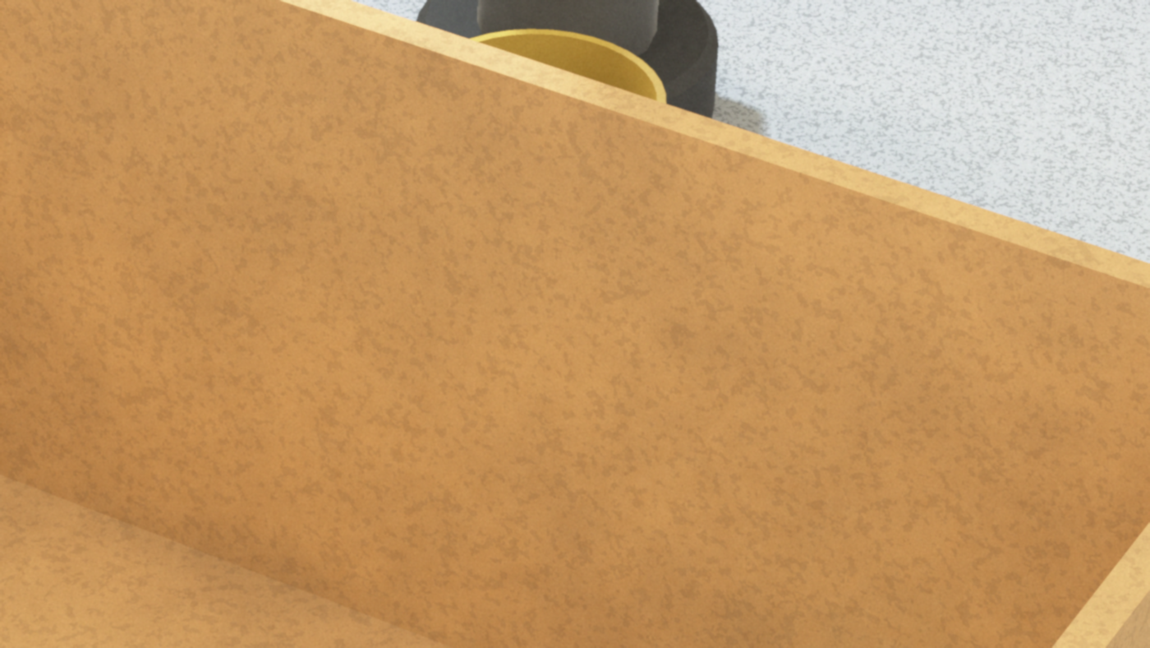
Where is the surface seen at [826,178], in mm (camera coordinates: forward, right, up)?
(1429, 71, 41)

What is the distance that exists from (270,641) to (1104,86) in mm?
460

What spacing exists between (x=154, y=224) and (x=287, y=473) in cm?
9.1

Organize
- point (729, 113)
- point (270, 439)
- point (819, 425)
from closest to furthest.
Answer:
point (819, 425) < point (270, 439) < point (729, 113)

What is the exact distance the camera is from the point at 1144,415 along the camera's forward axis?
4.635 feet

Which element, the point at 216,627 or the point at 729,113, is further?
the point at 729,113

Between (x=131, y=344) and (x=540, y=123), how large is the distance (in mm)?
195

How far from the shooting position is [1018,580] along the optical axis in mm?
1466

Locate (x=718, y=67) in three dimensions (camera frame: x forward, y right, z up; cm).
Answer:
(189.1, 5.4, 9.6)

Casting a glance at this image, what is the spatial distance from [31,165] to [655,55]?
12.71 inches

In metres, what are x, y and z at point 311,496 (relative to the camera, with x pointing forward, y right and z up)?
(1.593, -0.083, -0.054)

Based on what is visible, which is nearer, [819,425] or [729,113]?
[819,425]

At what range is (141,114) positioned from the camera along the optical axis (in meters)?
1.55

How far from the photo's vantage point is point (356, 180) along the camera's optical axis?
151.6 centimetres

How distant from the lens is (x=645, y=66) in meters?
1.70

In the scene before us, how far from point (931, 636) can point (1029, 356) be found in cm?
11.1

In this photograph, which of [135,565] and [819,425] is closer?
[819,425]

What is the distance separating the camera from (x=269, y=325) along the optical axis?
1.56m

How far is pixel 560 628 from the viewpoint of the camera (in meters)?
1.57

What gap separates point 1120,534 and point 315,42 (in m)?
0.28

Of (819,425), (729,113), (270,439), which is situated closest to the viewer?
(819,425)

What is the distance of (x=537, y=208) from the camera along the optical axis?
148.6cm

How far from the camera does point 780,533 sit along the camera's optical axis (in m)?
1.50
